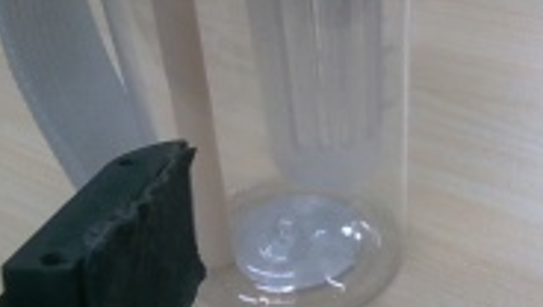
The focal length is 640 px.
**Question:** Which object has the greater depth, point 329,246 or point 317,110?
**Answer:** Point 329,246

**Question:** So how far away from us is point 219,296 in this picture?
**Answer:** 18.9 centimeters

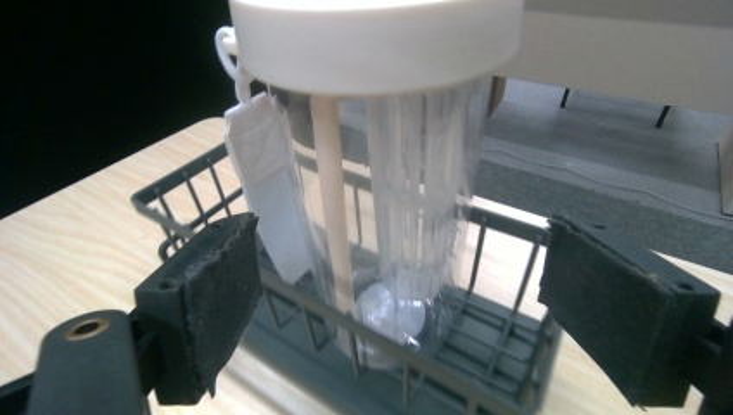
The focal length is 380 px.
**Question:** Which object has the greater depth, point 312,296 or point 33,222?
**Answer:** Point 33,222

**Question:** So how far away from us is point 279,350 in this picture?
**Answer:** 24.4 centimeters

